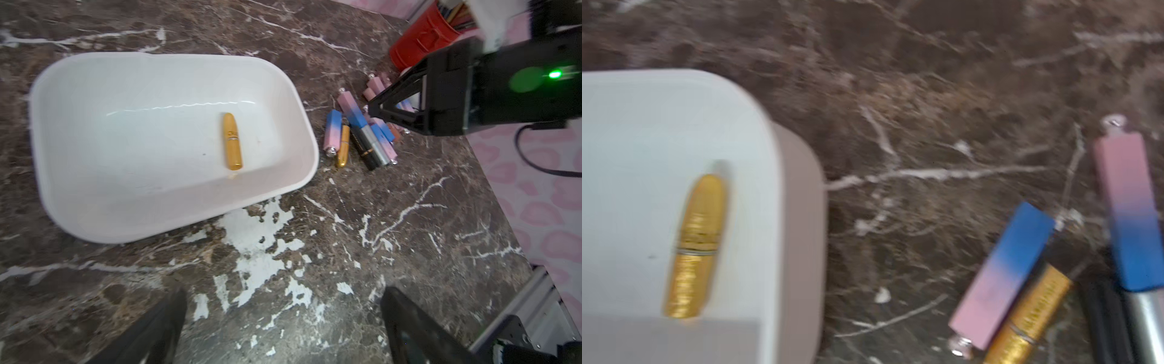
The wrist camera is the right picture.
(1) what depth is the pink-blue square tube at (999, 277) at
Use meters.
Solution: 0.173 meters.
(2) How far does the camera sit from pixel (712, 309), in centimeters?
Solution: 24.5 centimeters.
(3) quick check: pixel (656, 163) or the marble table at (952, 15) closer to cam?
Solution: The marble table at (952, 15).
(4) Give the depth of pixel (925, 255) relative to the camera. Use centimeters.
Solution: 20.6 centimeters.
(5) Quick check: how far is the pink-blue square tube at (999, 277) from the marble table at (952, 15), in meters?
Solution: 0.143 meters.
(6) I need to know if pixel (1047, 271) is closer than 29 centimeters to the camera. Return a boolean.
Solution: True
